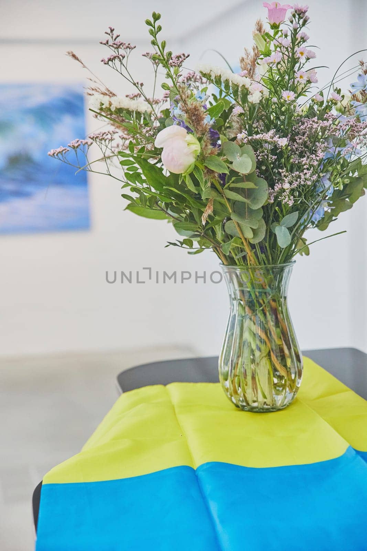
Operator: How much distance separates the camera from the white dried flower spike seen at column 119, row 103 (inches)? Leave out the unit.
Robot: 43.8
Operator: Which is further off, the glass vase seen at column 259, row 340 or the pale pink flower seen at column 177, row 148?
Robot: glass vase
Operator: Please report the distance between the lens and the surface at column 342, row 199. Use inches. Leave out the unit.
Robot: 47.8
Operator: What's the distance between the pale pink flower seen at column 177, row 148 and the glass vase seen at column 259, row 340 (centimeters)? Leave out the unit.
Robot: 36.3
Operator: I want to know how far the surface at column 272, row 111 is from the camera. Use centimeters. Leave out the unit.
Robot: 113.0
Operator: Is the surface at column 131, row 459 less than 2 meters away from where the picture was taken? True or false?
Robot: true
